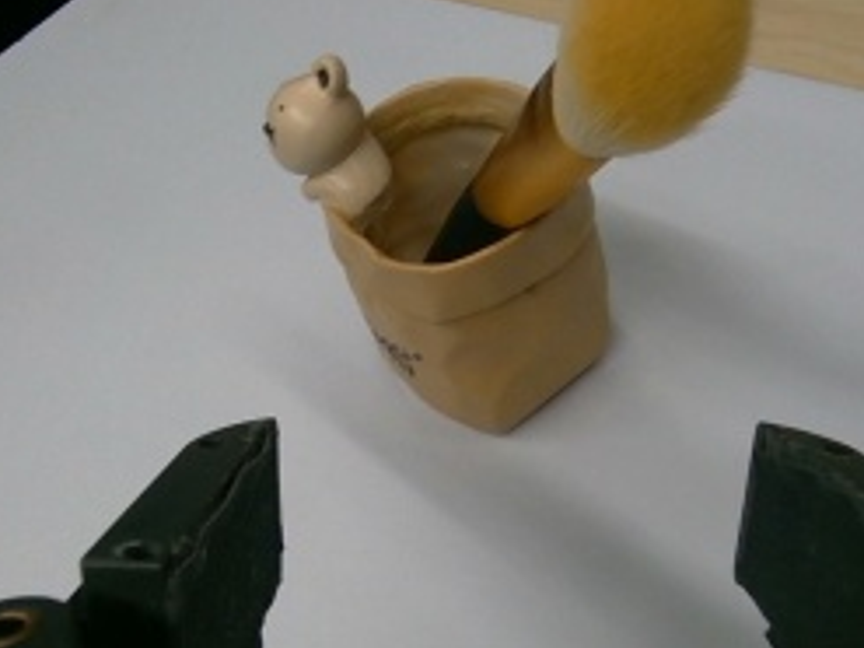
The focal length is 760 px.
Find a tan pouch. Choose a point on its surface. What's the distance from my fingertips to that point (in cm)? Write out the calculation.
Where the fingertips would meet: pixel (496, 457), depth: about 11.2 cm
Tan pouch: pixel (484, 320), depth: about 20.0 cm
Forward = object depth - fingertip depth = 20.0 - 11.2 = 8.8 cm
Right of the fingertips: about 0.4 cm
Down from the fingertips: about -3.1 cm
Straight-line distance = sqrt(forward^2 + right^2 + down^2) = sqrt(8.8^2 + 0.4^2 + (-3.1)^2) = 9.3 cm
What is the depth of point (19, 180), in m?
0.411
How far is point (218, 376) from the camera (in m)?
0.287
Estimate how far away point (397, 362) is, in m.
0.240
